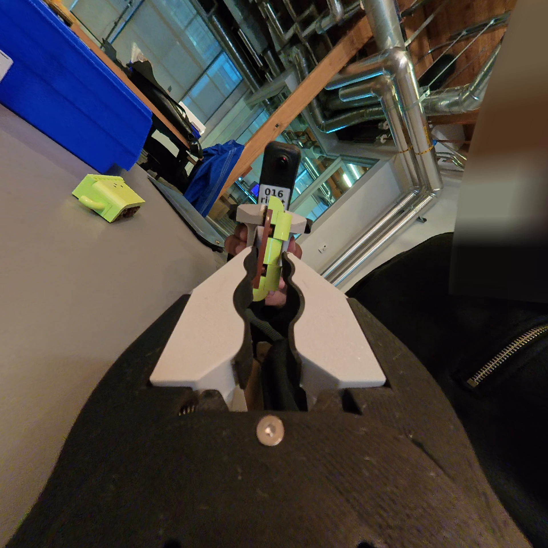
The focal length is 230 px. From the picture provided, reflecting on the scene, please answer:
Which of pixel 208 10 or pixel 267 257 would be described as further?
pixel 208 10

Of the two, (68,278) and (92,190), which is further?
(92,190)

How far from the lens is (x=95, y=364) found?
12.7cm

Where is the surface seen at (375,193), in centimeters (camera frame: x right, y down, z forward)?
(137.9, -109.3, 311.7)

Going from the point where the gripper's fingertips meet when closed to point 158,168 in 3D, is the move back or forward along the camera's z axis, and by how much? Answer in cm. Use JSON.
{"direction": "forward", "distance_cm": 174.5}

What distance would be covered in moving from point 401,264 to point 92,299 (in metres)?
0.346

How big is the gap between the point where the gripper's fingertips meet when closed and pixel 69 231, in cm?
17.2

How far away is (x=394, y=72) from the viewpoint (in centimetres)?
206.9

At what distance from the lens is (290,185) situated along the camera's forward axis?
29.3 centimetres

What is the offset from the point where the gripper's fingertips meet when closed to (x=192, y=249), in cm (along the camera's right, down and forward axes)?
(-13.5, -2.7, 22.9)

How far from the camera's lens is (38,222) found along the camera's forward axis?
0.557 feet

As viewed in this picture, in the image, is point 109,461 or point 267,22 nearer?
point 109,461

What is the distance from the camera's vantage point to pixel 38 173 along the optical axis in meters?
0.212

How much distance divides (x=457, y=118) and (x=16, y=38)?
3.374m

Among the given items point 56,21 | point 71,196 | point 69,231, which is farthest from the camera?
point 56,21

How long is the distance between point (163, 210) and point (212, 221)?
4155mm

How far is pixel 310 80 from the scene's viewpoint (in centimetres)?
248.9

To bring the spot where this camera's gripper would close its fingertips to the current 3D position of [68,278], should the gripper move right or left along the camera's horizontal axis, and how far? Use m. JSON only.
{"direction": "left", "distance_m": 0.138}

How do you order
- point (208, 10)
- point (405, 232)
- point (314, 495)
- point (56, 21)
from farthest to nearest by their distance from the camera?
point (208, 10), point (405, 232), point (56, 21), point (314, 495)

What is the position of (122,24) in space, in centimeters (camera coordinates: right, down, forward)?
(-305.1, -499.8, 461.5)

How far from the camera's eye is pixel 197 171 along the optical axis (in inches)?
75.76

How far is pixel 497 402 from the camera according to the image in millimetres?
175

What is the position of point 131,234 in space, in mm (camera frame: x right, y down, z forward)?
(-162, -45, 262)

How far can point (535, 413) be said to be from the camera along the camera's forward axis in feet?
0.521

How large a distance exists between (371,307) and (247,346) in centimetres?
26.8

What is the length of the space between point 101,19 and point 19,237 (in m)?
7.374

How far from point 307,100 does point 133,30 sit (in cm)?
498.7
